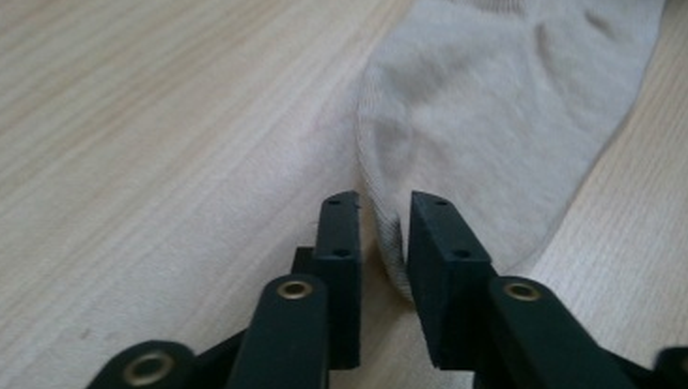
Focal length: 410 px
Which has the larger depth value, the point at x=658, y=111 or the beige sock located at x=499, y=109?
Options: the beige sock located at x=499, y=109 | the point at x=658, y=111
the point at x=658, y=111

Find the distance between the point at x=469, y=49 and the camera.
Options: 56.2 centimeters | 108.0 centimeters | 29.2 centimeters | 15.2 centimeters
15.2 centimeters

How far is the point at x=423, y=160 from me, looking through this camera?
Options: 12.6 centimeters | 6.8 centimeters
12.6 centimeters

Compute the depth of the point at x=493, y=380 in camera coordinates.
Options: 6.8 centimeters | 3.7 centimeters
6.8 centimeters

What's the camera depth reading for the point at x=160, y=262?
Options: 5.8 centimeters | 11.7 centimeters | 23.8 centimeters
11.7 centimeters

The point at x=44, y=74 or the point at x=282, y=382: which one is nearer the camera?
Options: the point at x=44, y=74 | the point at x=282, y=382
the point at x=282, y=382

